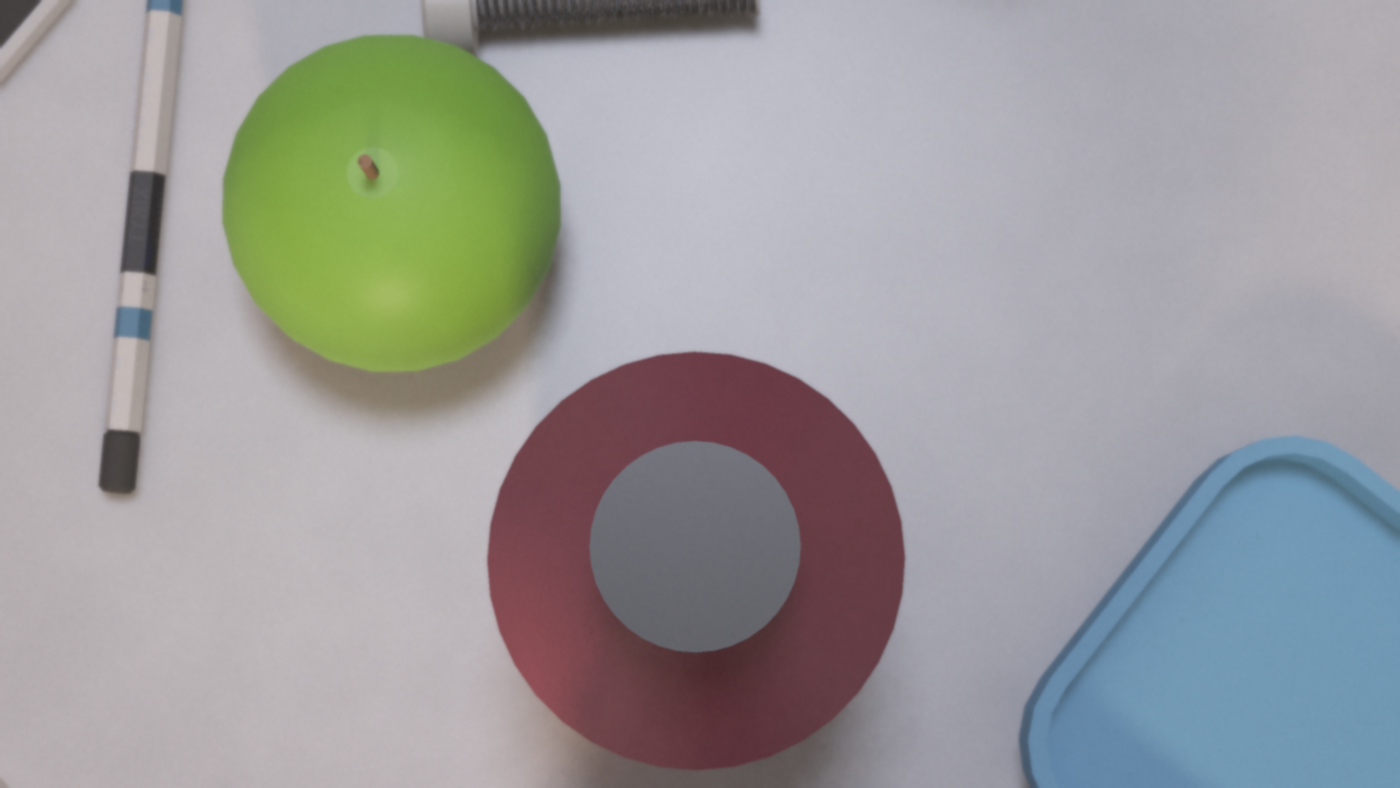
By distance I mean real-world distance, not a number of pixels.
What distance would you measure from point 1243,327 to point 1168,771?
89mm

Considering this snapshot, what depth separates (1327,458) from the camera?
18.88 inches

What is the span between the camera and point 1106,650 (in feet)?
1.60

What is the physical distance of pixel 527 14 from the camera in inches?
19.42

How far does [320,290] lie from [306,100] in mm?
34

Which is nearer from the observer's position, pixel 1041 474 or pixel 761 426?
pixel 761 426

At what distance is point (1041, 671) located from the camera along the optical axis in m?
0.49

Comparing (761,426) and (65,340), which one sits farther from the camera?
(65,340)

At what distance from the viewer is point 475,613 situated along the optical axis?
0.49 m

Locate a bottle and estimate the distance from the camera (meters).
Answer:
(696, 560), 0.355 meters

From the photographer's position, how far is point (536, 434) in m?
0.40

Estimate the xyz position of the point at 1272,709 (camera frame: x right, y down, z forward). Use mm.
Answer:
(111, 61, 486)

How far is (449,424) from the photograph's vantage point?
1.626 feet

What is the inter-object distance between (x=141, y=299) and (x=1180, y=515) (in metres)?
0.21

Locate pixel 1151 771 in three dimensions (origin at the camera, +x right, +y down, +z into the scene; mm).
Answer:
(88, 73, 485)

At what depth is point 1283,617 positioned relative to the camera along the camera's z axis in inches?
19.22

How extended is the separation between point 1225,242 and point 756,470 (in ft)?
0.58

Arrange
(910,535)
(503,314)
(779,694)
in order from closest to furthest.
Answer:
1. (779,694)
2. (503,314)
3. (910,535)
